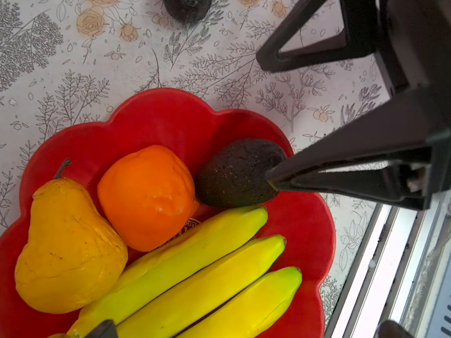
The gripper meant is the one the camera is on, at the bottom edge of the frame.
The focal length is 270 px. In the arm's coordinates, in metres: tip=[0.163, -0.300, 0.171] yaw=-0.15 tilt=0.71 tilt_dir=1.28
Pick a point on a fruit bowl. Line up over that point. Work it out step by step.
Fruit bowl: pixel (169, 116)
Spot straight below the gripper: (233, 285)
Error right in the image: about -0.057 m
Error up in the image: about 0.131 m
Image right, in the arm's axes = (cos(yaw), sin(yaw)) = (cos(-0.15), sin(-0.15)) = (0.989, -0.149)
Image up, in the arm's axes = (-sin(yaw), cos(yaw)) = (0.149, 0.989)
Move = error right * image right + error up * image up = -0.057 * (0.989, -0.149) + 0.131 * (0.149, 0.989) = (-0.037, 0.138) m
Goal = tip + move = (0.163, -0.300) + (-0.037, 0.138) = (0.126, -0.162) m
Length of the move = sqrt((-0.037)^2 + 0.138^2) = 0.143 m
Lined up already (within 0.02 m)? 0.143 >= 0.02, so no
